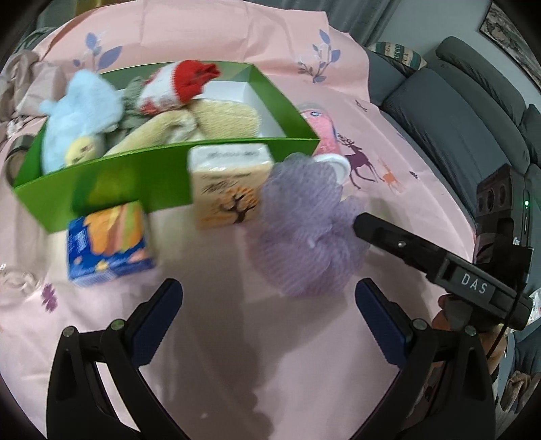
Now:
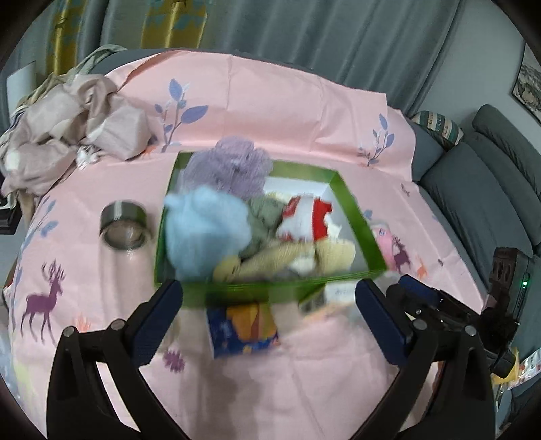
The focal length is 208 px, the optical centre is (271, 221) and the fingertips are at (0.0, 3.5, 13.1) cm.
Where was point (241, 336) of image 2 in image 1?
[95, 246]
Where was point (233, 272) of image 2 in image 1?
[84, 150]
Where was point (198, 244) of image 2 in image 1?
[59, 132]
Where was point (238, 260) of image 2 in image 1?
[97, 140]
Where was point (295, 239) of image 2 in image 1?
[157, 103]
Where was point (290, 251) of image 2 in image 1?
[155, 121]
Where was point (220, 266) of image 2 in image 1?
[73, 147]
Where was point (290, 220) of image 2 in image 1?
[150, 84]
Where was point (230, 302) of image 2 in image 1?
[95, 206]
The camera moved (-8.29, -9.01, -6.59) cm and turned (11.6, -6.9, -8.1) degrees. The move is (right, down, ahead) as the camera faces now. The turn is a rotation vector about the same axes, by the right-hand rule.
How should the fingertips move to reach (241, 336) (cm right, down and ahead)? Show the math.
Match in image 1: (95, 246)
Lens distortion: too large to triangulate
Depth by eye ≈ 18.2 cm
Right of the camera ≈ -2.9 cm
Down from the camera ≈ 11.4 cm
Offset = (right, down, depth) - fingertips = (-2.9, 11.4, 18.2) - (0.0, 3.5, 13.1) = (-2.9, 7.9, 5.1) cm
If I closed now, would that point be between the fingertips? no
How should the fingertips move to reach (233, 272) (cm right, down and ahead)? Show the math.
Match in image 1: (84, 150)
Lens distortion: too large to triangulate
Depth by eye ≈ 18.5 cm
Right of the camera ≈ -3.5 cm
Down from the camera ≈ 4.7 cm
Offset = (right, down, depth) - fingertips = (-3.5, 4.7, 18.5) - (0.0, 3.5, 13.1) = (-3.5, 1.2, 5.4) cm
If I closed now, would that point be between the fingertips? no
